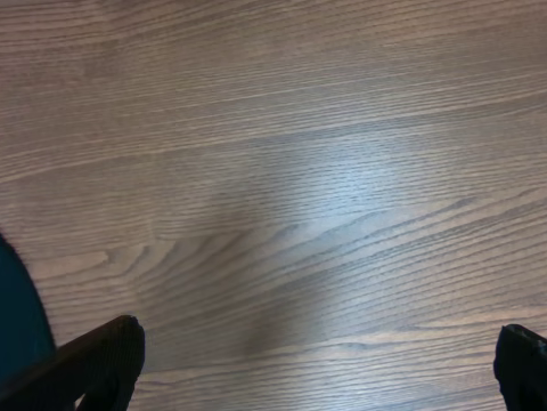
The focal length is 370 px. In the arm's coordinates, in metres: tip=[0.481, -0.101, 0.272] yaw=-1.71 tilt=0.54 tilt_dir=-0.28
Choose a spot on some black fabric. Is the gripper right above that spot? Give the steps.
Black fabric: pixel (3, 327)
Where the gripper would land: (298, 262)
Gap right in the picture ≈ -0.274 m
Gap up in the picture ≈ -0.062 m
Picture right, in the arm's axes = (cos(yaw), sin(yaw)) = (cos(-1.71), sin(-1.71)) = (-0.139, -0.990)
Picture up, in the arm's axes = (-sin(yaw), cos(yaw)) = (0.990, -0.139)
Move = gap right * picture right + gap up * picture up = -0.274 * (-0.139, -0.990) + (-0.062) * (0.990, -0.139) = (-0.023, 0.280) m
Goal = tip + move = (0.481, -0.101) + (-0.023, 0.280) = (0.458, 0.179) m
Length of the move = sqrt((-0.023)^2 + 0.280^2) = 0.281 m
Lined up (within 0.02 m)? 0.281 >= 0.02, so no
